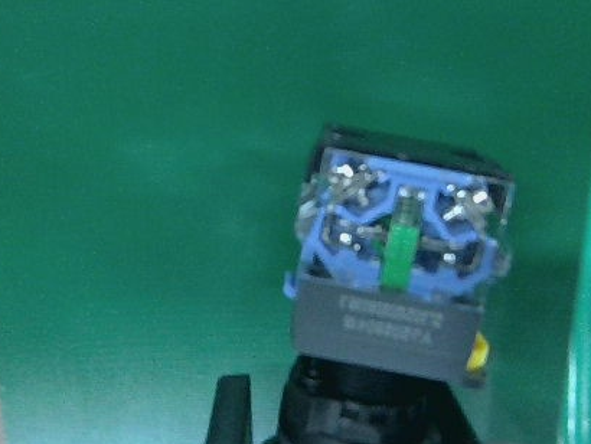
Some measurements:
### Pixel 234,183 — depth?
6.4 inches.

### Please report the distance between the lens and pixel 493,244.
4.9 inches.

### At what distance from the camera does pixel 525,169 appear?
6.2 inches.

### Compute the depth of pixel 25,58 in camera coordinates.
6.0 inches.

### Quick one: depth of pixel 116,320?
7.0 inches.

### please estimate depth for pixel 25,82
6.1 inches.

